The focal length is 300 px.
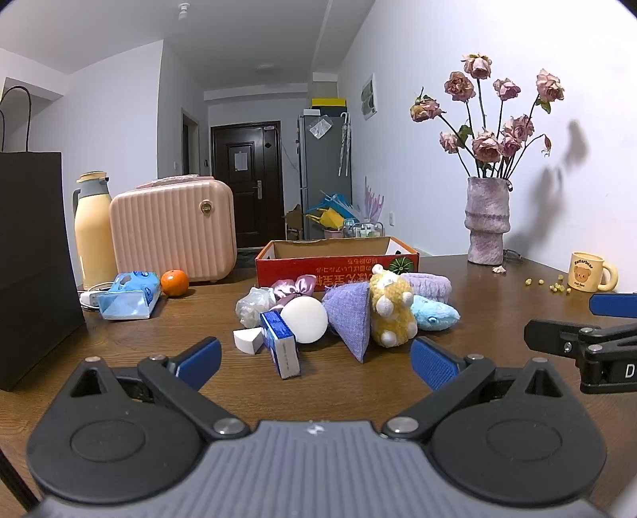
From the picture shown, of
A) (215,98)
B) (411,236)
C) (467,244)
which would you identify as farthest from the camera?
(215,98)

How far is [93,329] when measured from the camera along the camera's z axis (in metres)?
0.426

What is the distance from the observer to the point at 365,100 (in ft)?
7.674

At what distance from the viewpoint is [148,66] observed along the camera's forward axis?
2.188 meters

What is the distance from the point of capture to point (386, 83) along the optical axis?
1846 mm

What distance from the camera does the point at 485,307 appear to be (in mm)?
475

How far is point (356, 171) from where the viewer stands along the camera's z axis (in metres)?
3.005

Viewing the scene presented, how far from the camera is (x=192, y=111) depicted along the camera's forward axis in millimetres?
3574

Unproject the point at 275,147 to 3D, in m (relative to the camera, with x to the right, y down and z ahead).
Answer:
(-0.696, -1.992, 4.697)

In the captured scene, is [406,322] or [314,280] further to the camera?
[314,280]

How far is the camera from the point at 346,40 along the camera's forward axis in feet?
8.164

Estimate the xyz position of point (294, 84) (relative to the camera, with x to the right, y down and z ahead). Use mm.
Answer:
(-368, -2936, 4170)

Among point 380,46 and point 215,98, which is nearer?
point 380,46

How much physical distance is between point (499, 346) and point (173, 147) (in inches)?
137.92

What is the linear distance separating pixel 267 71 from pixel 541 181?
407.3 centimetres

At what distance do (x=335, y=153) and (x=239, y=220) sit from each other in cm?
240.1

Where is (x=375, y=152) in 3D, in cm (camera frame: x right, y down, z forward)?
(49.2, -95.4, 233.7)

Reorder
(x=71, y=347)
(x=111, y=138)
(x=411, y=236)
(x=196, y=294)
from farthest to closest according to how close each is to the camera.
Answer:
(x=111, y=138)
(x=411, y=236)
(x=196, y=294)
(x=71, y=347)

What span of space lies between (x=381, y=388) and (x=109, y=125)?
3.370 metres

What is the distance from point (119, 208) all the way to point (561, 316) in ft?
3.110

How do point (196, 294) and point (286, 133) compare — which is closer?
point (196, 294)

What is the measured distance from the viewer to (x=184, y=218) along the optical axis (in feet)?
2.037

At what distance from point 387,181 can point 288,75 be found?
2933mm
